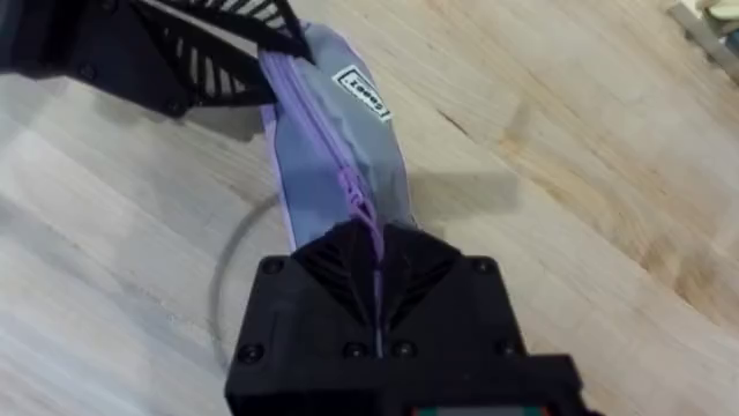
How far into the scene is the surface at (x=649, y=317), counting from the camera (millimetres)? Roughly is fine. Say it as you would aloud. -> Three hundred twenty-nine millimetres.
Does the surface at (x=91, y=307) lie beyond 700 millimetres of the camera? Return a boolean. -> False
What is the distance between the camera and the surface at (x=678, y=210) (millimetres)? Roughly is fine. Say it as you would aloud. -> Three hundred twenty-nine millimetres.
